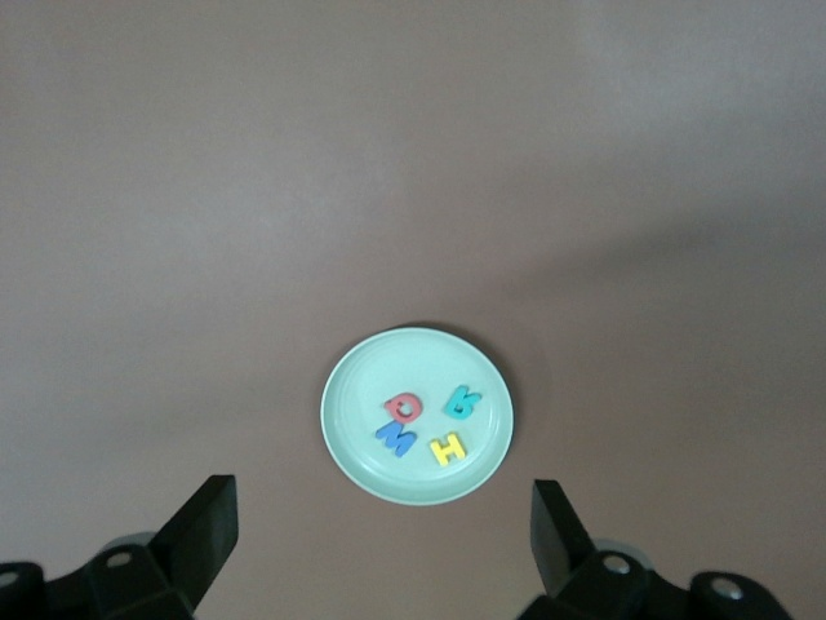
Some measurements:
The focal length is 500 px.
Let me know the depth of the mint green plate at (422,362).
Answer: roughly 52.6 cm
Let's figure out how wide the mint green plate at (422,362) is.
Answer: roughly 20.2 cm
